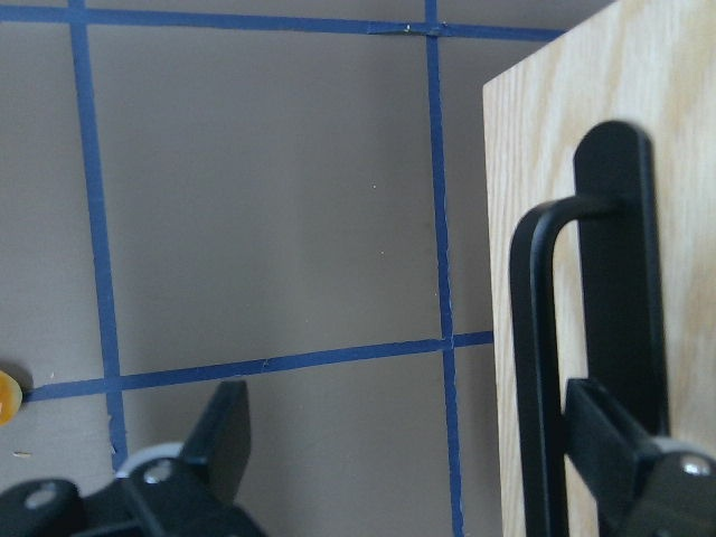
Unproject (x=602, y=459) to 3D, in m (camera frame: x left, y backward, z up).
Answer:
(-0.053, -0.118, -0.044)

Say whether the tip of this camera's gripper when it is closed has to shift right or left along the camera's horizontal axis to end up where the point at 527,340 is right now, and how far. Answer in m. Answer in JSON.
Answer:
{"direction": "right", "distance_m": 0.032}

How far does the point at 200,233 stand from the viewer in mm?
351

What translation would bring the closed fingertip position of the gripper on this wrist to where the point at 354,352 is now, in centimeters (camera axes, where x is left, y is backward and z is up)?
(2.1, -22.1, -2.4)

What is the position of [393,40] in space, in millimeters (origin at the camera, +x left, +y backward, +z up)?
(-19, -377, 163)

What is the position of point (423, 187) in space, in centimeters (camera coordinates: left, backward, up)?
(-4.1, -38.7, 5.9)

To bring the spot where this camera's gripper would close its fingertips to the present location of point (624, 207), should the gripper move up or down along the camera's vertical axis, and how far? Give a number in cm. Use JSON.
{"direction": "up", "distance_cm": 5.8}

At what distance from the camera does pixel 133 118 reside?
33.7cm

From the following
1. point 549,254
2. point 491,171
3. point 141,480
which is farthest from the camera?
point 491,171

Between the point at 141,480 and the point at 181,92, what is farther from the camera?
the point at 181,92

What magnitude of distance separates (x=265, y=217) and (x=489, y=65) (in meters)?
0.204

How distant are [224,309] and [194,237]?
52 millimetres

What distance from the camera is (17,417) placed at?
32.8 cm

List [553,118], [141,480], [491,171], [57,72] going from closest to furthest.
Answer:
[141,480] → [553,118] → [491,171] → [57,72]

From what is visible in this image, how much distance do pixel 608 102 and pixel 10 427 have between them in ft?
1.230

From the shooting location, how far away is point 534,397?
14.1 cm

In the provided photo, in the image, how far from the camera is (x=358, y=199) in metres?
0.376

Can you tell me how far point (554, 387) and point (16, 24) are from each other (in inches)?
14.48

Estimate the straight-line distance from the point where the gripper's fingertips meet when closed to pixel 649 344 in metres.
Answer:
0.076

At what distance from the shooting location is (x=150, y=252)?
34.3 cm

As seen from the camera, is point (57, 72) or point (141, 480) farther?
point (57, 72)

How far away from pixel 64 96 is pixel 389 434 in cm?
31.7

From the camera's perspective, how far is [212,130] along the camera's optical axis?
34.9 centimetres

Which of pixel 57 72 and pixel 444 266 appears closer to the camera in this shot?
pixel 57 72

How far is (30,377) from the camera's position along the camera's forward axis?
0.329 meters

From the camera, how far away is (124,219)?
0.339 meters

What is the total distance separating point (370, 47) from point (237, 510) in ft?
1.154
